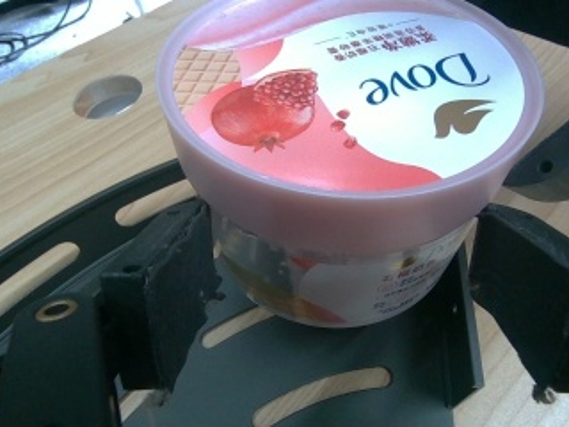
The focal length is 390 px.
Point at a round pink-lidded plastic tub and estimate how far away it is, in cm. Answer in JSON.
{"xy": [352, 109], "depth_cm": 7.9}
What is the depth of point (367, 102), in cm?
7.9
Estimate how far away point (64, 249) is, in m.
0.192
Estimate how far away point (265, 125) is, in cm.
7.7
